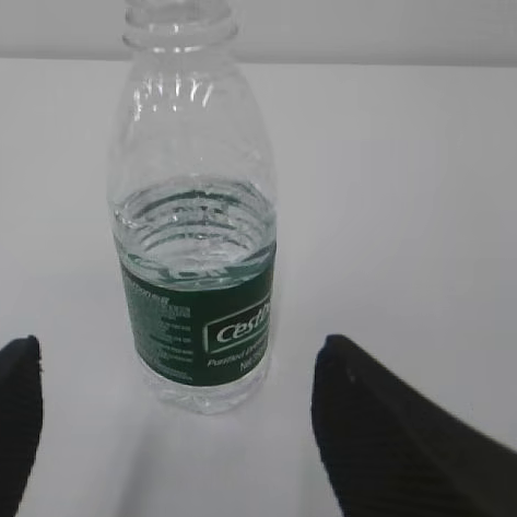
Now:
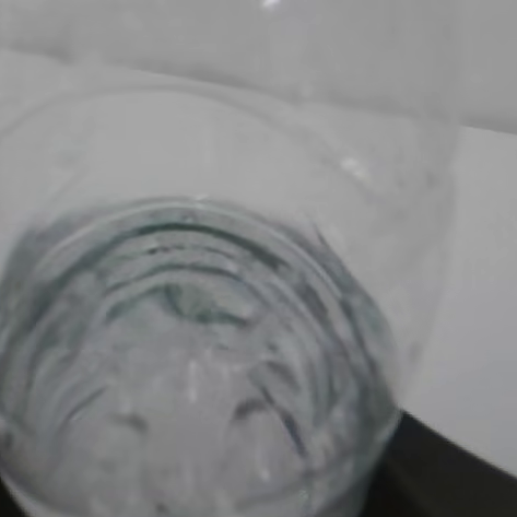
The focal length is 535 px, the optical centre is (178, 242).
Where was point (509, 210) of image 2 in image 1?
[428, 119]
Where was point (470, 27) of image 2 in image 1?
out of view
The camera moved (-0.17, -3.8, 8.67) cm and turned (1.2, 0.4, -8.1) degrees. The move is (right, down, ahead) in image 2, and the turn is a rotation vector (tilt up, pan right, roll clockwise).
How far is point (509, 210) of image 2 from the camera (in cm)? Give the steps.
In image 1: (428, 119)
Lens distortion: small
With the camera's turn undone = (428, 119) rotated by (-1.2, -0.4, 8.1) degrees = (436, 167)
Shift in x = 436 - 509 = -73 px
Pixels from centre = 436 - 178 = 258 px
Depth = (focal length * move right - pixels from centre * move ahead) / shift = (535 * (-0.17) - 258 * 8.67) / (-73) = (-90.95 - 2236.86) / (-73) = -2327.81 / (-73) = 31.9 cm
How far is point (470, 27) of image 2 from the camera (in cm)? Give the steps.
In image 1: out of view, so can't triangulate
Depth by eye: about 40.2 cm
